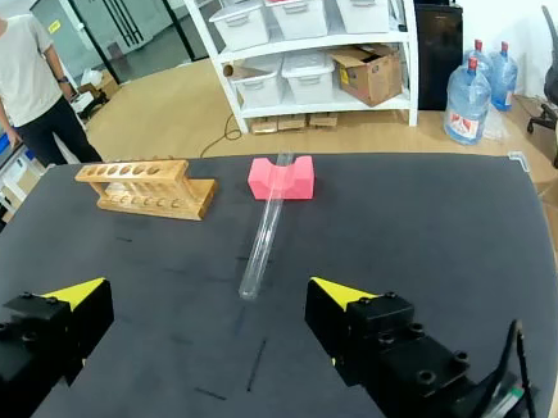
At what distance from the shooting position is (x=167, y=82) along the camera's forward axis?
9.531ft

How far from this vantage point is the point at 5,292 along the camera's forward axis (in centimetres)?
33.1

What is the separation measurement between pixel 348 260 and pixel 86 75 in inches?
169.59

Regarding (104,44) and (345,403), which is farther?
(104,44)

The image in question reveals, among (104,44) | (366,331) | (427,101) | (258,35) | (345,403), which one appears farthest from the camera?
(104,44)

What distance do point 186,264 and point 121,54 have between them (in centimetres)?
435.4

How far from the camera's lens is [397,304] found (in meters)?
0.078

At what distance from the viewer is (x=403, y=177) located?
347 mm

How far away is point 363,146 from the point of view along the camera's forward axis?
4.853ft

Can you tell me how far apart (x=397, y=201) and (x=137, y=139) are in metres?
2.417

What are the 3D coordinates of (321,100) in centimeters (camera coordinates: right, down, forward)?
(27.3, -63.1, 151.5)

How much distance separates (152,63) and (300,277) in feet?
13.659

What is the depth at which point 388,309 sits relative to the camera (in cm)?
7.5

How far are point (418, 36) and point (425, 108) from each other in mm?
492

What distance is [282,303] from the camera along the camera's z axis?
0.278 m

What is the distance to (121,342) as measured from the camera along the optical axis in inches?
10.48

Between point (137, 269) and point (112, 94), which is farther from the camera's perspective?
point (112, 94)

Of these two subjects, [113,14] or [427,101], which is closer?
[427,101]

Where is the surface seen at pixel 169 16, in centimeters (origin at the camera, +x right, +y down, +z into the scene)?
(-127.3, -250.0, 263.3)

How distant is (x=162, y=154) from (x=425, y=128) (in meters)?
1.869

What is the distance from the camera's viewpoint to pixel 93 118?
294.4 centimetres

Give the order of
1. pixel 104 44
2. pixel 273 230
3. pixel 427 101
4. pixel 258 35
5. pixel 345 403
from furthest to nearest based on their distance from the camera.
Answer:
pixel 104 44 → pixel 427 101 → pixel 258 35 → pixel 273 230 → pixel 345 403

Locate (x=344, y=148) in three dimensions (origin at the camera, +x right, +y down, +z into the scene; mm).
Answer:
(386, -339, 1509)
